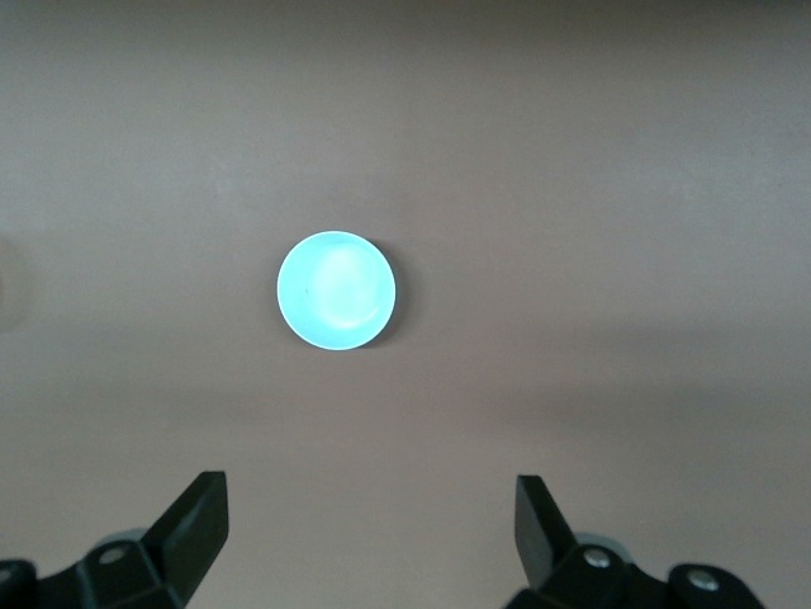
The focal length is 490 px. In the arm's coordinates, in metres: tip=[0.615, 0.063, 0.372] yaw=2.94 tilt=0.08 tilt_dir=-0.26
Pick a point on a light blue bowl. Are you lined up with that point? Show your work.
Light blue bowl: at (336, 278)
Where the gripper would land: (423, 323)
Gap right in the image ≈ -0.094 m
Gap up in the image ≈ 0.049 m
Image right, in the arm's axes = (cos(yaw), sin(yaw)) = (cos(2.94), sin(2.94)) = (-0.980, 0.200)
Image up, in the arm's axes = (-sin(yaw), cos(yaw)) = (-0.200, -0.980)
Move = gap right · image right + gap up · image up = -0.094 · (-0.980, 0.200) + 0.049 · (-0.200, -0.980) = (0.082, -0.067) m
Target = tip + move = (0.615, 0.063) + (0.082, -0.067) = (0.697, -0.004) m
Distance to move = √(0.082² + (-0.067)²) = 0.106 m
Lined up (within 0.02 m)? 0.106 ≥ 0.02, so no
